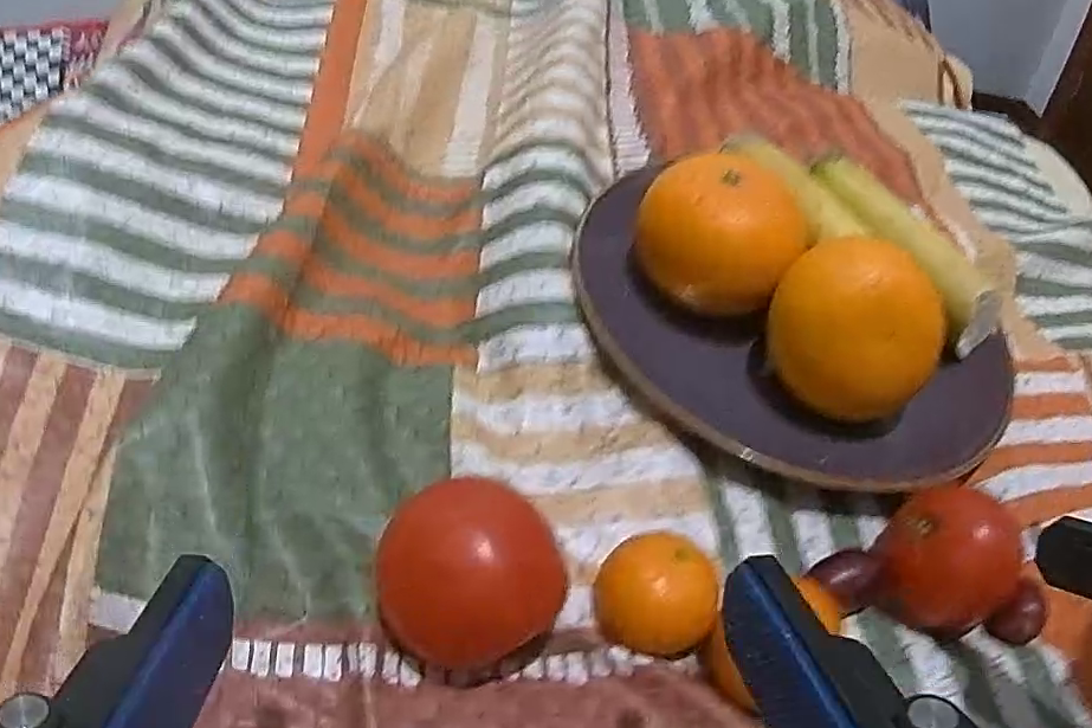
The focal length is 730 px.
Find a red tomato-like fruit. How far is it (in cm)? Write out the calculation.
Position in the image: (467, 566)
Edges: (382, 620), (547, 523)
Size in the image = √((547 − 382)² + (620 − 523)²) = 191 px
True size ≈ 4.6 cm
Distance = focal length × true size / size in the image = 730 × 4.6 / 191 = 17.6 cm
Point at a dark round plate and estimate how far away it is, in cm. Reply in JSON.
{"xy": [704, 373], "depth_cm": 24.9}
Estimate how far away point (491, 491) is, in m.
0.178
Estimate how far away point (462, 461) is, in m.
0.223
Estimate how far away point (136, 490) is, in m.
0.186
